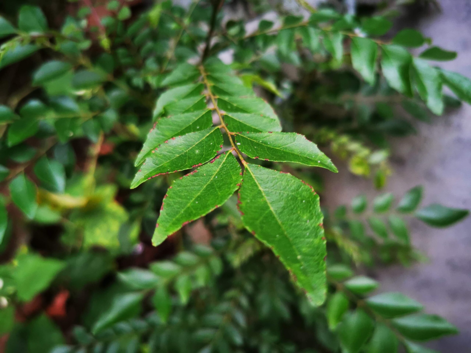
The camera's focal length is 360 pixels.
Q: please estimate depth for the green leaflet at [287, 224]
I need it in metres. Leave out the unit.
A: 0.096
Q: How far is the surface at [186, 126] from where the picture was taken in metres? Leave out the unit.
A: 0.115
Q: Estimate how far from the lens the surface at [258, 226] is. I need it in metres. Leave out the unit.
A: 0.096
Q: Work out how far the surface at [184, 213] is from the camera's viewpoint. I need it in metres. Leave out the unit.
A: 0.096
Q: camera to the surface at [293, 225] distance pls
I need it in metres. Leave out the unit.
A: 0.096
